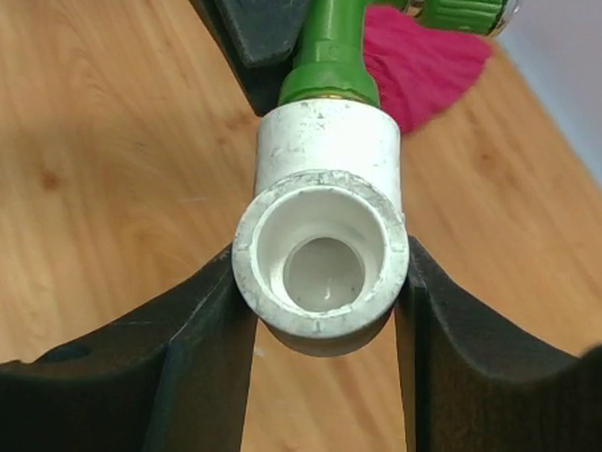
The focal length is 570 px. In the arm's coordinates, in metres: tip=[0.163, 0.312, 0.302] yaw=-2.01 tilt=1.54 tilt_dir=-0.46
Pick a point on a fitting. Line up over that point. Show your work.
Fitting: pixel (320, 242)
Where the gripper would land: (327, 251)
Error right in the image ≈ -0.010 m
Error up in the image ≈ -0.010 m
Image right, in the arm's axes = (cos(yaw), sin(yaw)) = (cos(-2.01), sin(-2.01)) = (-0.425, -0.905)
Image up, in the arm's axes = (-sin(yaw), cos(yaw)) = (0.905, -0.425)
Move = error right × image right + error up × image up = -0.010 × (-0.425, -0.905) + (-0.010) × (0.905, -0.425) = (-0.005, 0.013) m
Target = tip + move = (0.163, 0.312) + (-0.005, 0.013) = (0.158, 0.325) m
Distance to move = √((-0.005)² + 0.013²) = 0.014 m
Lined up before the move (within 0.02 m)? 0.014 < 0.02, so yes
